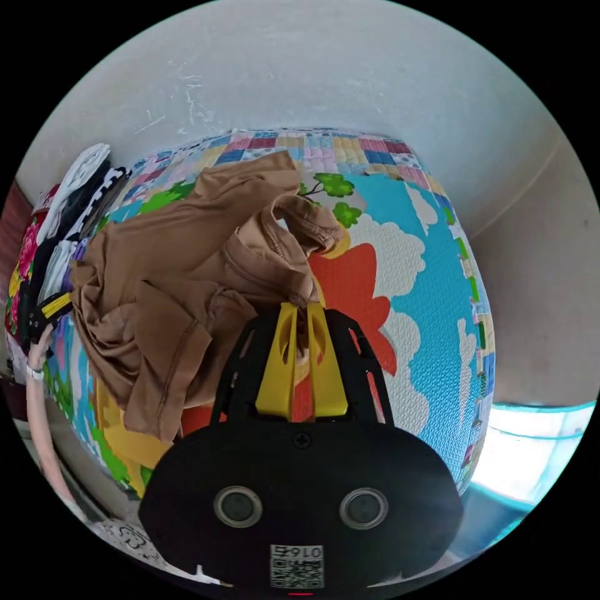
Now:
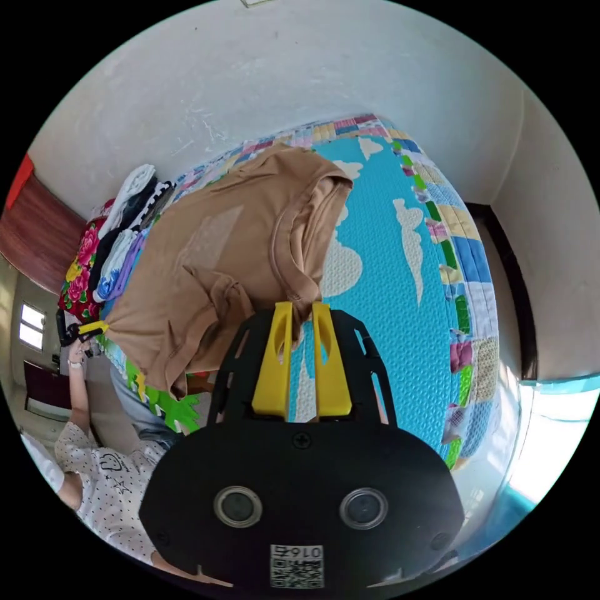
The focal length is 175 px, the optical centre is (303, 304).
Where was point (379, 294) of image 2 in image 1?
[431, 433]
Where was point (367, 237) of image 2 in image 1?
[430, 375]
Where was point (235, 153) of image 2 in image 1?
[218, 143]
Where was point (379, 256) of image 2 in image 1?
[437, 397]
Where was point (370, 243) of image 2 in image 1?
[432, 382]
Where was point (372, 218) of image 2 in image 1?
[436, 347]
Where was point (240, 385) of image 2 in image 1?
on the gripper
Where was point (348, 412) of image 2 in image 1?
on the gripper
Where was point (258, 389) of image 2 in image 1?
on the gripper
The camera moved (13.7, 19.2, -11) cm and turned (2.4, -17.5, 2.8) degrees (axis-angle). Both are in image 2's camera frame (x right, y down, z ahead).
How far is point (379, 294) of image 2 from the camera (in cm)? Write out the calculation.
Match in image 1: (431, 433)
Lens distortion: too large to triangulate
Depth ≈ 20.7 cm
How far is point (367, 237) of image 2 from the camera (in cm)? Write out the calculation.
Match in image 1: (430, 375)
Lens distortion: too large to triangulate
Depth ≈ 23.6 cm
